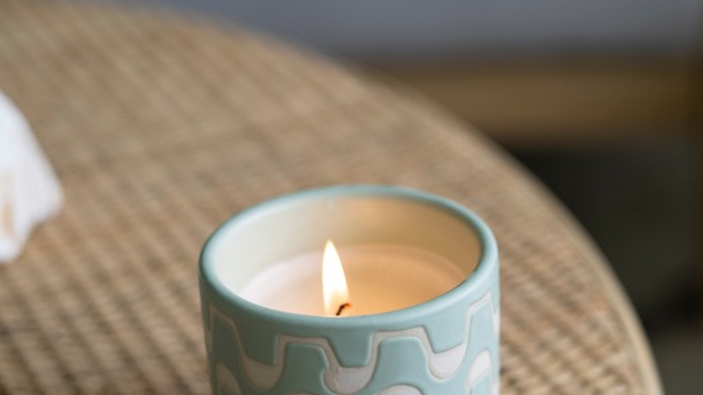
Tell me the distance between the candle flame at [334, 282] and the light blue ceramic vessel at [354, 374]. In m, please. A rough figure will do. 0.04 metres
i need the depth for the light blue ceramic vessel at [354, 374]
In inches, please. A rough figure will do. 19 inches
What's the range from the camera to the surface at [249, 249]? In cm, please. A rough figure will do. 52 centimetres
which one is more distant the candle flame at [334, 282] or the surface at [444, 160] the surface at [444, 160]
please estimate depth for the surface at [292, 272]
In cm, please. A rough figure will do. 54 centimetres
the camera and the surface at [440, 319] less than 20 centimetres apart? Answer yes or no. no
